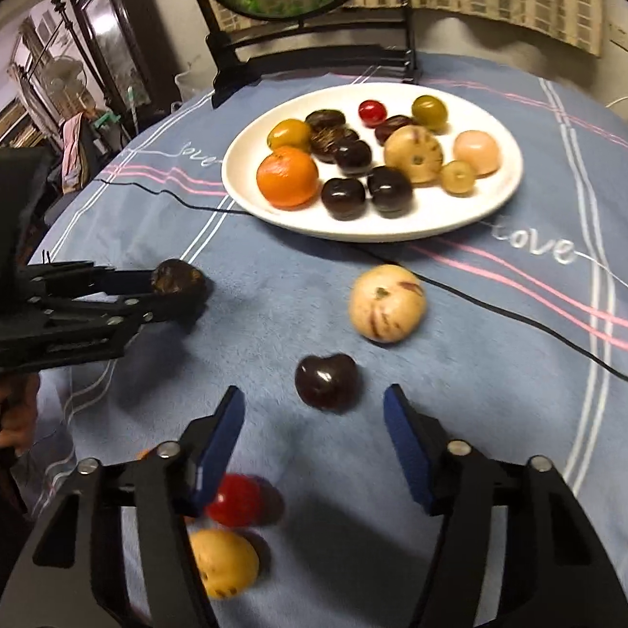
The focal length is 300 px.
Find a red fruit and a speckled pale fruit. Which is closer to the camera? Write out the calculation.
Red fruit: pixel (235, 500), depth ≈ 11.3 cm
Speckled pale fruit: pixel (388, 303), depth ≈ 14.1 cm
Compare the depths: 11.3 < 14.1
Closer: red fruit
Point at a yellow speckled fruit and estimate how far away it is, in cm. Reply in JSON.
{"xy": [225, 563], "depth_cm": 9.2}
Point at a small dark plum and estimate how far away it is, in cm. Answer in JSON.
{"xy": [327, 382], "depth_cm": 13.7}
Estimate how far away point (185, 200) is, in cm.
27.1
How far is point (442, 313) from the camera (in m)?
0.159
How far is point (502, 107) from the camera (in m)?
0.243
